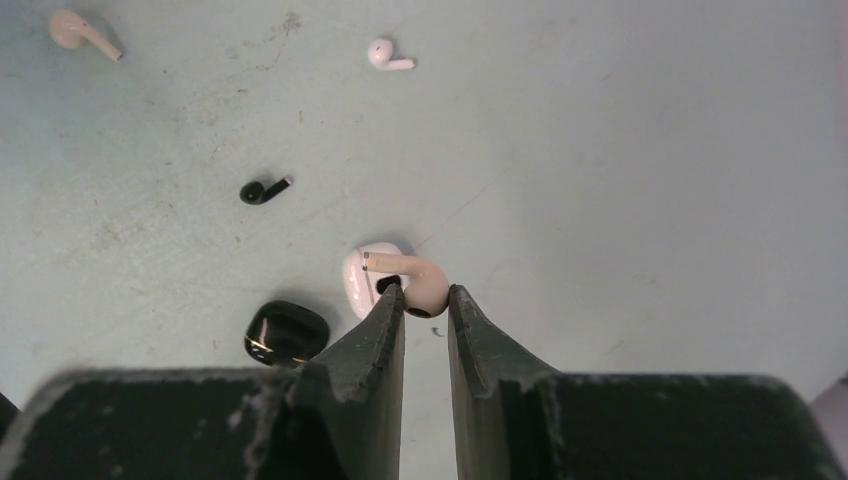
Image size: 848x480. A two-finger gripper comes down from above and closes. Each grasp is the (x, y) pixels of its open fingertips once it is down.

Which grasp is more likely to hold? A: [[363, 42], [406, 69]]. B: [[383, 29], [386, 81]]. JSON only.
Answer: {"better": "B", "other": "slips"}

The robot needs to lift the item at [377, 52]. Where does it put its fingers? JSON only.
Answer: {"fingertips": [[390, 25], [390, 87]]}

